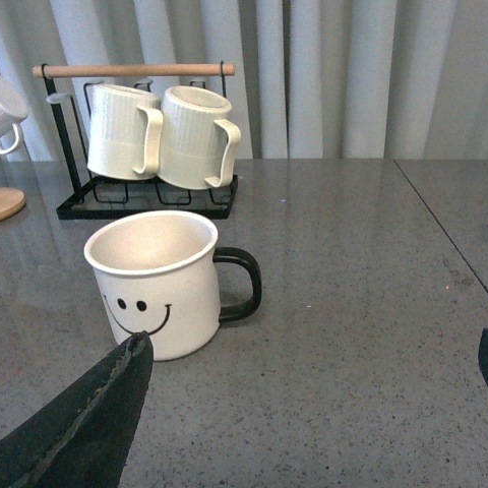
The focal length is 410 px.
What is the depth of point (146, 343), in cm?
9.8
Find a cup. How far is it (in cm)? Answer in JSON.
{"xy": [151, 259], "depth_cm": 35.1}
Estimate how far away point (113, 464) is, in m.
0.081
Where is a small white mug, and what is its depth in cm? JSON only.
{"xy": [199, 144], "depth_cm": 45.6}
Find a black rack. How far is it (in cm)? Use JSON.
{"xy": [104, 197], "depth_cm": 59.4}
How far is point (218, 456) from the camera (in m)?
0.243
